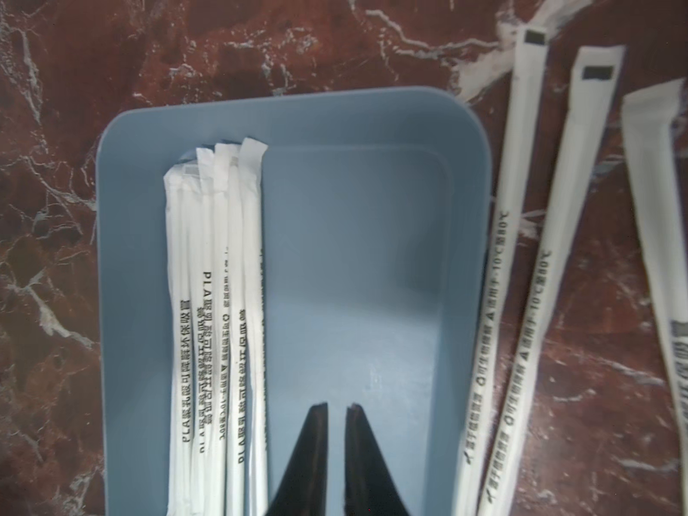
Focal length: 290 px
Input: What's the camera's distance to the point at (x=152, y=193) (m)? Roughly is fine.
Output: ~0.19 metres.
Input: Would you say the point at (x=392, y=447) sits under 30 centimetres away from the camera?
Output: Yes.
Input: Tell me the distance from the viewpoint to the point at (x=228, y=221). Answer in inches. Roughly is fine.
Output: ~7 inches.
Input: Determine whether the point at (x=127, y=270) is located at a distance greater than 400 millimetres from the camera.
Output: No.
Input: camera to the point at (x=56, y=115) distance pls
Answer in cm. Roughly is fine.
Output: ~22 centimetres.
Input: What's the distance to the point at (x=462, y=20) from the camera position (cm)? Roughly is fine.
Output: ~13 centimetres.
